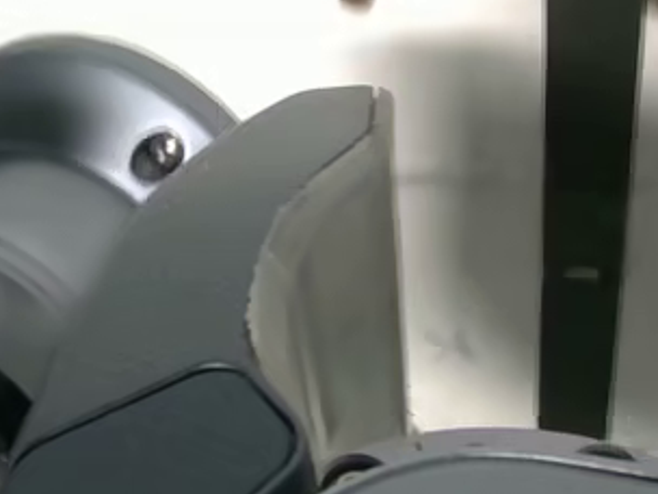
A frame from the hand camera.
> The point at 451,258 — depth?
21.4 cm
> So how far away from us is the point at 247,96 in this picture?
20.3 cm
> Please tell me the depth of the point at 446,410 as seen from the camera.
24.6 cm
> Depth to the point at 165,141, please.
20.1 cm
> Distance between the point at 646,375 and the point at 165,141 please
13.6 cm
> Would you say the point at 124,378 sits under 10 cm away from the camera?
Yep
